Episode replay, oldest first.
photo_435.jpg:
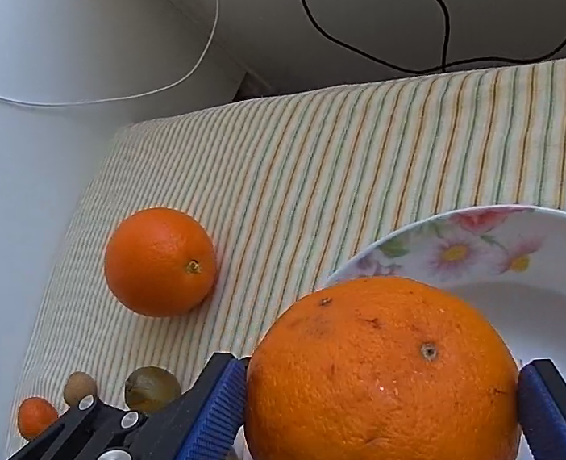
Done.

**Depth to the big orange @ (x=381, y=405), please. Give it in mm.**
96

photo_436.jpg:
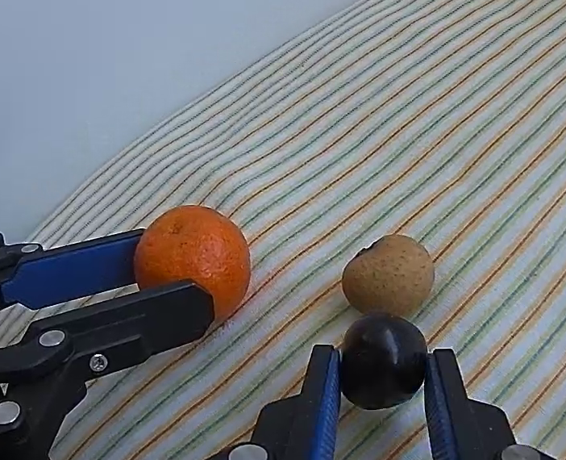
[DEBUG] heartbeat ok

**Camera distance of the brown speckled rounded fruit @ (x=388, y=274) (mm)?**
142

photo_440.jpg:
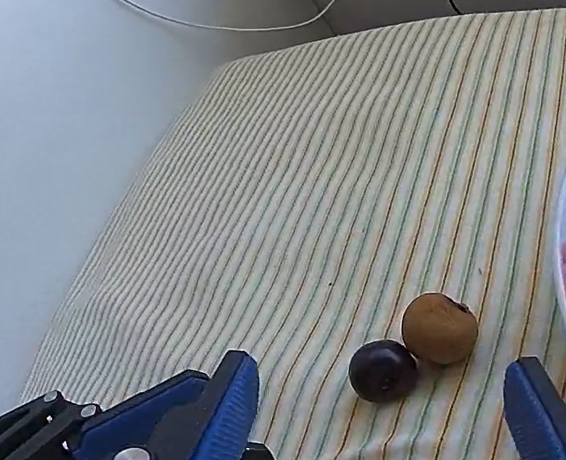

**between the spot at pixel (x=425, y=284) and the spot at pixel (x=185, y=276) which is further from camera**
spot at pixel (x=185, y=276)

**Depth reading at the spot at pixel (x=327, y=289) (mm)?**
231

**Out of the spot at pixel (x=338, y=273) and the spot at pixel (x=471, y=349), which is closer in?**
spot at pixel (x=471, y=349)

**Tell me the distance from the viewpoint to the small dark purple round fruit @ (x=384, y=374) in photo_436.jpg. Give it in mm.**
112

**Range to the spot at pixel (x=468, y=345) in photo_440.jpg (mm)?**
161

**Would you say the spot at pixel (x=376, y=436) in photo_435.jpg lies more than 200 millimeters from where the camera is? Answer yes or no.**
no

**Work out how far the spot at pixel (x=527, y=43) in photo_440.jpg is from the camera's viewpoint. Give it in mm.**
248

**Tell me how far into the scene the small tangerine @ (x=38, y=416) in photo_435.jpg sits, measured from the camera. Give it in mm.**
340

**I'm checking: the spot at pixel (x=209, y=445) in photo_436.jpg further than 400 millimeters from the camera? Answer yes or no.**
no

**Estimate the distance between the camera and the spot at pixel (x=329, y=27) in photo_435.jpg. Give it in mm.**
458

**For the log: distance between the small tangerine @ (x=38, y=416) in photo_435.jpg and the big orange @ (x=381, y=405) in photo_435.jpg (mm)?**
344

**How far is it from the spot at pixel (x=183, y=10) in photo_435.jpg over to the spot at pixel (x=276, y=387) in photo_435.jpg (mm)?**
541

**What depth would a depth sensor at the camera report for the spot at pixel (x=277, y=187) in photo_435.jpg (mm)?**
290

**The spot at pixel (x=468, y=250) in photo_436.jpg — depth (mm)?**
157

